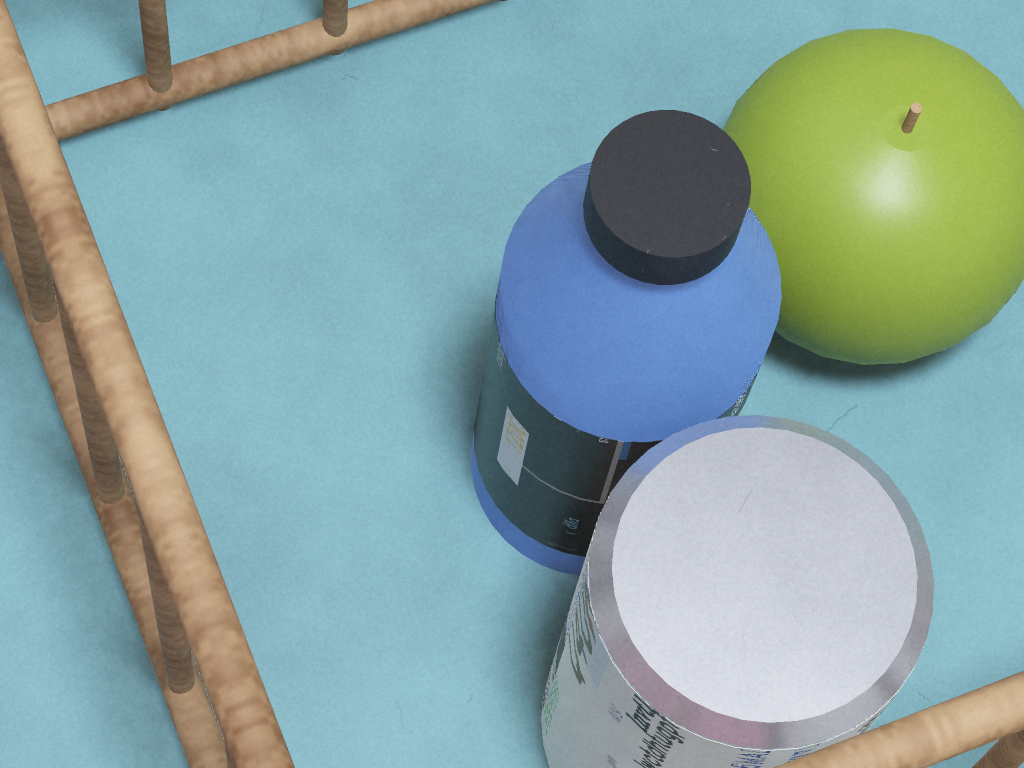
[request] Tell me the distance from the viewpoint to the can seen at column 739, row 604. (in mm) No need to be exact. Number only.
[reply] 527
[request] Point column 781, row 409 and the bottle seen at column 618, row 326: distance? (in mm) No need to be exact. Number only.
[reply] 142
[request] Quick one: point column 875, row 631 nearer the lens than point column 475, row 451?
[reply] Yes.
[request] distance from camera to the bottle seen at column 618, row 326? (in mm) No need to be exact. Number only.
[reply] 538
